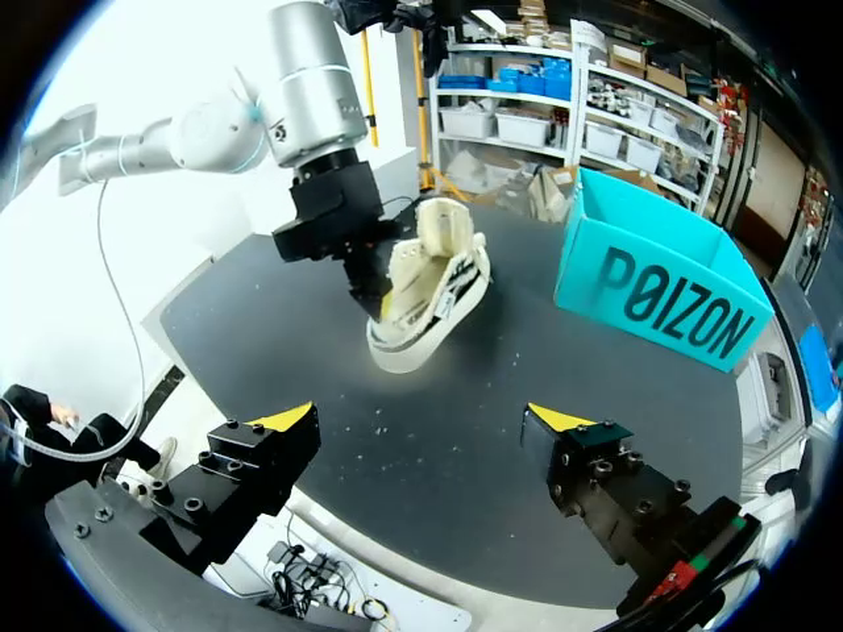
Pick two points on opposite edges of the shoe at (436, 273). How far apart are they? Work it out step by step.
Actual size: about 21.3 cm
Opposite edges: (380, 366), (470, 219)
Apparent size = sqrt((470 - 380)^2 + (366 - 219)^2) = 172 px
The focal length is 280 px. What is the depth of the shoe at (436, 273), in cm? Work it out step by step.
Depth = focal length * actual size / apparent size = 280 * 21.3 / 172 = 34.7 cm
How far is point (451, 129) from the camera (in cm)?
197.8
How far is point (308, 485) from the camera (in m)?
0.238
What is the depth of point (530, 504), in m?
0.212
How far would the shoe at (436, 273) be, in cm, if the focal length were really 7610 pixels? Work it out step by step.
Depth = focal length * actual size / apparent size = 7610 * 21.3 / 172 = 942.4 cm
